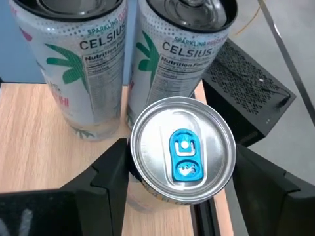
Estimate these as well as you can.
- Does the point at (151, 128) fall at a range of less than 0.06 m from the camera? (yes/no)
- No
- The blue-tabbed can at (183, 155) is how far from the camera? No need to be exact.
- ~0.10 m
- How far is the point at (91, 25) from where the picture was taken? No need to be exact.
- ~0.10 m
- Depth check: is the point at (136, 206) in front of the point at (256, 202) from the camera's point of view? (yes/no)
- No
